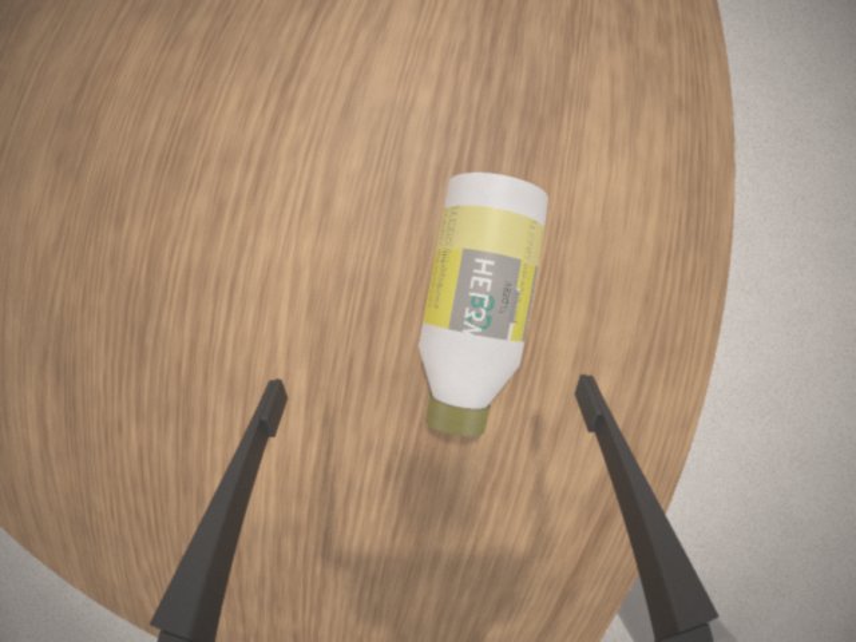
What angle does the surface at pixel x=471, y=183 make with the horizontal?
approximately 38 deg

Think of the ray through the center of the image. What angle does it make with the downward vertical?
approximately 3 deg

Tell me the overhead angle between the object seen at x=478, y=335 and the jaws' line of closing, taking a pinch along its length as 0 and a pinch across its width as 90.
approximately 79 deg

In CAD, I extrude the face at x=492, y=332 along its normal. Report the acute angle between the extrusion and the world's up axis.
approximately 12 deg

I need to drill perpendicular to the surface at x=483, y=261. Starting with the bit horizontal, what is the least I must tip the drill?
approximately 80 deg

